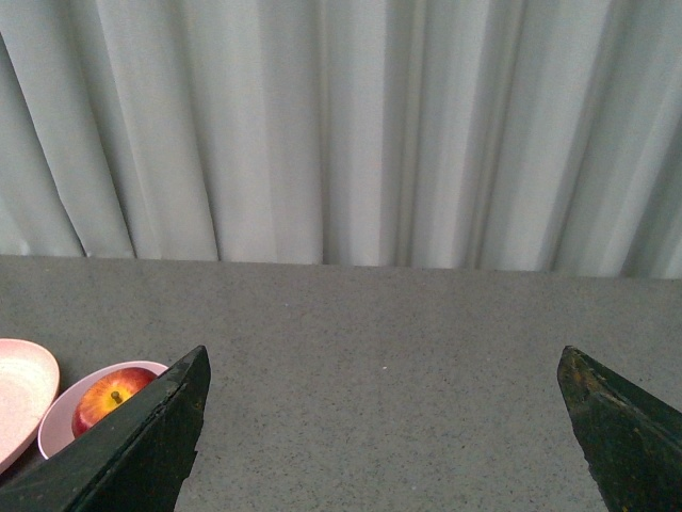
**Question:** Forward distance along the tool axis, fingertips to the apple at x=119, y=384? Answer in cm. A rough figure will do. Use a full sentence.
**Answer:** Along where the gripper points, the separation between its tips and the apple at x=119, y=384 is 19 centimetres.

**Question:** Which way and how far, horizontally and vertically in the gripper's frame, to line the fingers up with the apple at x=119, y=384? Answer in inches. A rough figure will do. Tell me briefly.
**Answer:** The gripper should go 8 inches left and 8 inches down.

